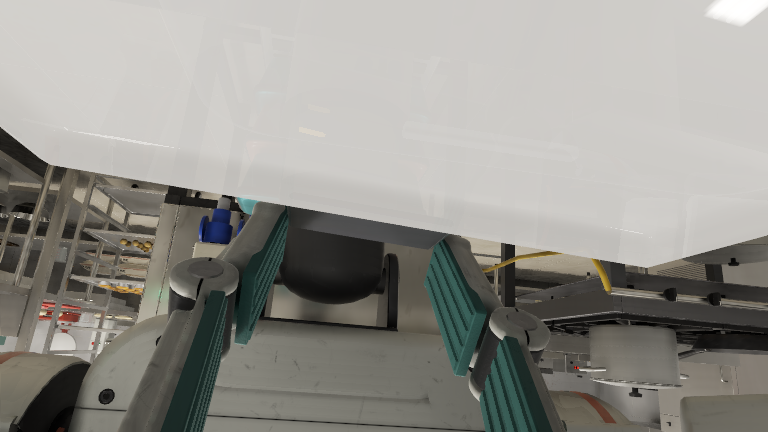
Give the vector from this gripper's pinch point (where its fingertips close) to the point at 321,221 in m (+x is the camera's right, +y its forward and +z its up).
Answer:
(-0.014, 0.001, 0.016)

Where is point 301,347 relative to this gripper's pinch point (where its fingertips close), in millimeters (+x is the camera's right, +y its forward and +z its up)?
(-66, 247, -100)

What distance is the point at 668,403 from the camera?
11.821 ft

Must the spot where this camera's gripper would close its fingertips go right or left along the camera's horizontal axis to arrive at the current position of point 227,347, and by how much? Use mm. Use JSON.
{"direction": "left", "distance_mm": 34}

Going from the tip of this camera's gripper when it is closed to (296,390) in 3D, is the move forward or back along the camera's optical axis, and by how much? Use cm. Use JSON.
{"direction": "forward", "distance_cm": 23.6}

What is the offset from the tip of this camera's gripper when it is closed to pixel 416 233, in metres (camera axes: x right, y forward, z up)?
(0.021, 0.000, 0.012)

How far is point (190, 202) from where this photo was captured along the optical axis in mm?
1269

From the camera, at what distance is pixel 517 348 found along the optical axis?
0.120 meters

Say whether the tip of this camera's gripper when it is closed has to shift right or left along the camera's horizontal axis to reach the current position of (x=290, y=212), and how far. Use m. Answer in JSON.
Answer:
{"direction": "left", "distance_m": 0.025}

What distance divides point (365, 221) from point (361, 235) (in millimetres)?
19

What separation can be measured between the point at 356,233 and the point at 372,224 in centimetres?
1.6

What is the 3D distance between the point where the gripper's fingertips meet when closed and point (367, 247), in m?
0.333

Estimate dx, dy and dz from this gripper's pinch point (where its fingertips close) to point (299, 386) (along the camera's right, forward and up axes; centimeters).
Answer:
(-6.5, 23.7, -13.1)

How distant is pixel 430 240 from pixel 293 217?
0.053 metres

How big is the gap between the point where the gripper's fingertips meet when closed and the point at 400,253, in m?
1.155

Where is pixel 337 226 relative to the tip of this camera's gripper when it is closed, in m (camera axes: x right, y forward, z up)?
(-0.009, 0.005, 0.015)

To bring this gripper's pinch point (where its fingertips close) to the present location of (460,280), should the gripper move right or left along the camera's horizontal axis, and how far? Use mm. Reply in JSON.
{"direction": "right", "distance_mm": 34}

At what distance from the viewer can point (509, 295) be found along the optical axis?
2.105m

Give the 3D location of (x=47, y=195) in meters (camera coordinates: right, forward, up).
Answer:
(-2.100, 2.896, 0.128)

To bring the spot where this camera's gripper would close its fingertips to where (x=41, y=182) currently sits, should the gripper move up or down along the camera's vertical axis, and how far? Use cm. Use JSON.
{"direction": "up", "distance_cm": 21.0}
